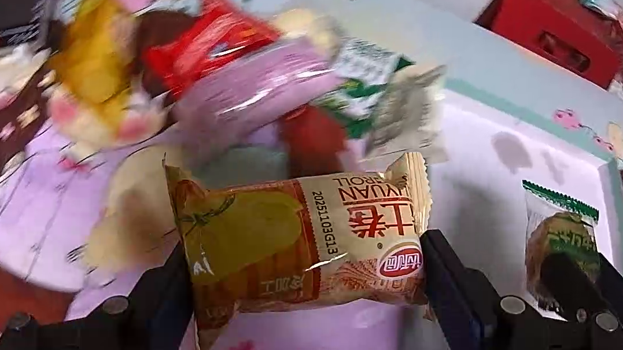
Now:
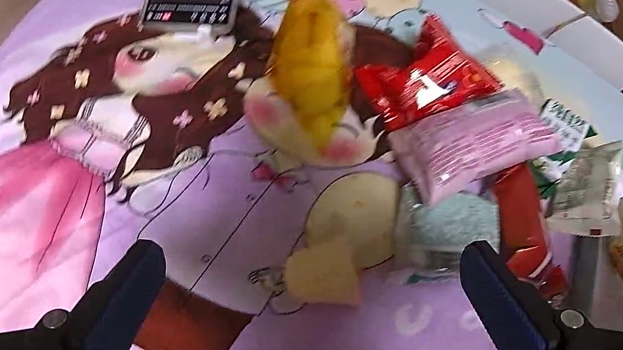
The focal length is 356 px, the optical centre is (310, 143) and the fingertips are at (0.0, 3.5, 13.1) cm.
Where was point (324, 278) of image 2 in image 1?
[117, 248]
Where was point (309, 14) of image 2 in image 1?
[89, 13]
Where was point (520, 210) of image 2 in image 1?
[308, 153]
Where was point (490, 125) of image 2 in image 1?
[250, 75]
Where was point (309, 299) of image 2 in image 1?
[110, 268]
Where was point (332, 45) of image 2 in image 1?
[107, 36]
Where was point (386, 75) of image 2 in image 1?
[167, 51]
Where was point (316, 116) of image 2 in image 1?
[105, 103]
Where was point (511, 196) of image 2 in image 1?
[297, 141]
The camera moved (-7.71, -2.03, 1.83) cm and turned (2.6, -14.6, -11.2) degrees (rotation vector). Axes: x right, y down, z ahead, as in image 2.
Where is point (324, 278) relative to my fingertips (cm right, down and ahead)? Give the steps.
Same point in image 1: (117, 248)
Lens distortion: too large to triangulate
Estimated depth ≈ 16.9 cm
Right of the camera ≈ 0.7 cm
Down from the camera ≈ 6.8 cm
From the fingertips = (right, down, depth) - fingertips = (0.7, 6.8, 16.9) - (0.0, 3.5, 13.1) = (0.7, 3.3, 3.8) cm
Between the fingers? no
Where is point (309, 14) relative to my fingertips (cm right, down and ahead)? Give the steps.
Same point in image 1: (89, 13)
Lens distortion: too large to triangulate
Estimated depth ≈ 21.2 cm
Right of the camera ≈ -0.1 cm
Down from the camera ≈ -8.0 cm
From the fingertips = (right, down, depth) - fingertips = (-0.1, -8.0, 21.2) - (0.0, 3.5, 13.1) = (-0.1, -11.5, 8.1) cm
Between the fingers? no
